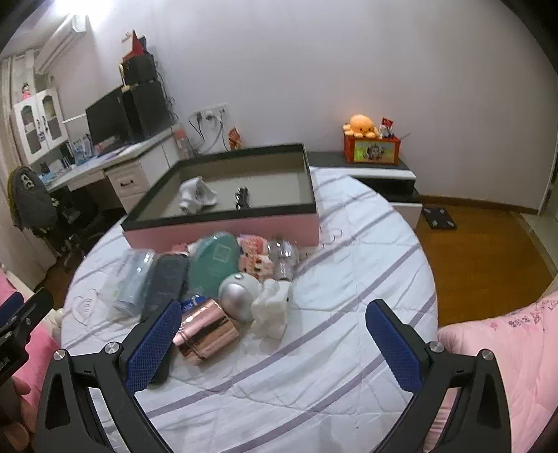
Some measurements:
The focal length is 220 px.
Looking at this photo, what's the depth of point (147, 183)? Around 106.1 centimetres.
How far from the camera would you say point (340, 89) is? Around 113.5 centimetres.
What's the distance from my viewpoint to point (183, 137)? Around 130.0 centimetres.
